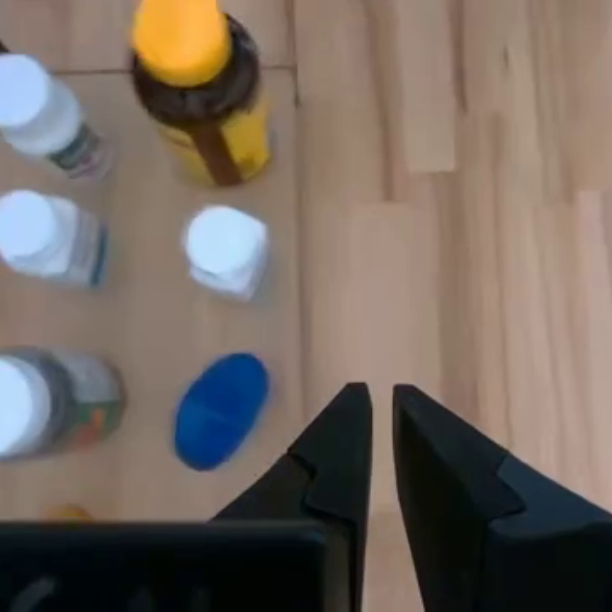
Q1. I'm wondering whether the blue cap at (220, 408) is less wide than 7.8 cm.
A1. yes

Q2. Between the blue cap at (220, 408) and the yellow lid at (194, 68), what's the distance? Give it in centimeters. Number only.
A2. 17.5

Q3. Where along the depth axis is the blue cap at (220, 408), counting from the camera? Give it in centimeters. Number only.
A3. 29.8

